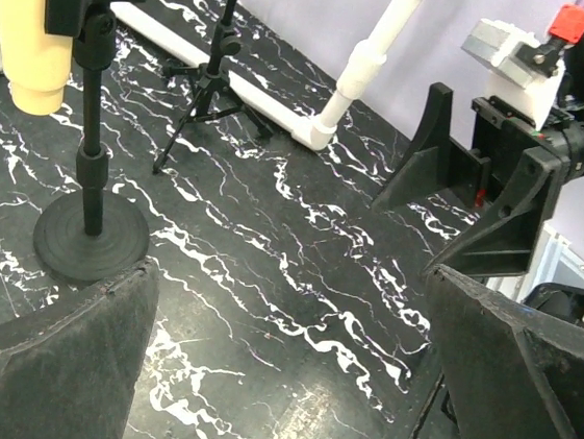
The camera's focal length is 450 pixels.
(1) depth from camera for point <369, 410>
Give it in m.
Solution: about 0.479 m
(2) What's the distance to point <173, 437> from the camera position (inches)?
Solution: about 15.9 in
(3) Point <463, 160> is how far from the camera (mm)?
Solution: about 376 mm
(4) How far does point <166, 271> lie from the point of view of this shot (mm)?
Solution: about 480 mm
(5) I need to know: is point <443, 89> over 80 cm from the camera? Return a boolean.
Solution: false
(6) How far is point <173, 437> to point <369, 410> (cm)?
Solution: about 20.4 cm
